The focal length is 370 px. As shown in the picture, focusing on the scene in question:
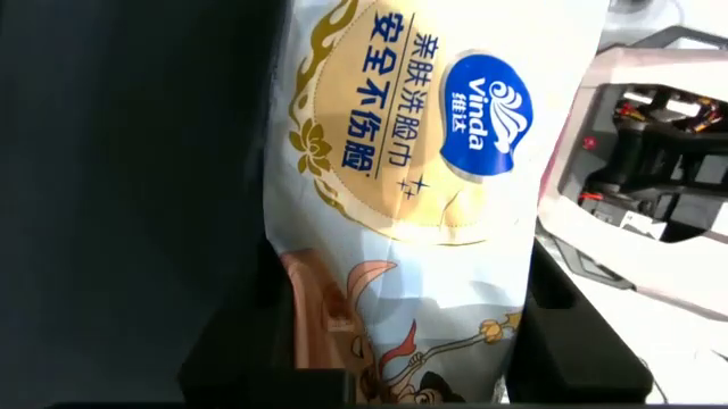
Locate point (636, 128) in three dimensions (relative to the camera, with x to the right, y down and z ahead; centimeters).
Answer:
(59.3, -17.6, 80.1)

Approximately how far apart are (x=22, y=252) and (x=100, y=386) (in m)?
0.096

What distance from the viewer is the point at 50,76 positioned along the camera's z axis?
0.678 ft

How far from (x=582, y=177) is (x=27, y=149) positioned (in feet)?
3.013

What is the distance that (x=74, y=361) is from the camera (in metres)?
0.239

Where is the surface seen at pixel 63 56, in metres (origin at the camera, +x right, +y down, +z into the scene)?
(-0.163, -0.085, 0.205)

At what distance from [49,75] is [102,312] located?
5.50 inches

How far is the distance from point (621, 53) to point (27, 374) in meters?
1.049

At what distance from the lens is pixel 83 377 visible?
24.0 cm

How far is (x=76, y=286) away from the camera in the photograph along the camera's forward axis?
0.227m

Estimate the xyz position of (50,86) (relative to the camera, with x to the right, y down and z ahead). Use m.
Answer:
(-0.173, -0.069, 0.208)

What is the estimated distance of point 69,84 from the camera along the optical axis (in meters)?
0.207

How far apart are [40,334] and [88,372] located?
3.8 cm

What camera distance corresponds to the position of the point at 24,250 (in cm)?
22.3

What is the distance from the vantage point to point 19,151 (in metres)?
0.210

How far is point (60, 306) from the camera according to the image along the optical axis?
0.231m

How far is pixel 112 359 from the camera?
23.5 cm
